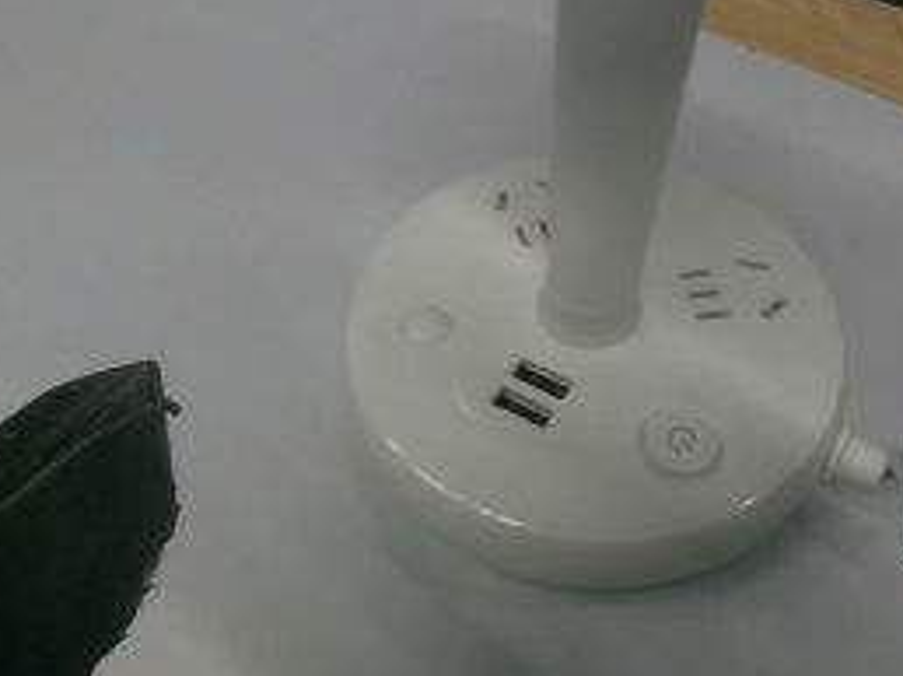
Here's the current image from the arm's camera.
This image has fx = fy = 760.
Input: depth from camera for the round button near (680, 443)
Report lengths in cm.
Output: Roughly 15.7 cm from the viewpoint.
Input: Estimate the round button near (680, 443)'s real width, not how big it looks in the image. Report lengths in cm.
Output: I'd put it at 1.6 cm.
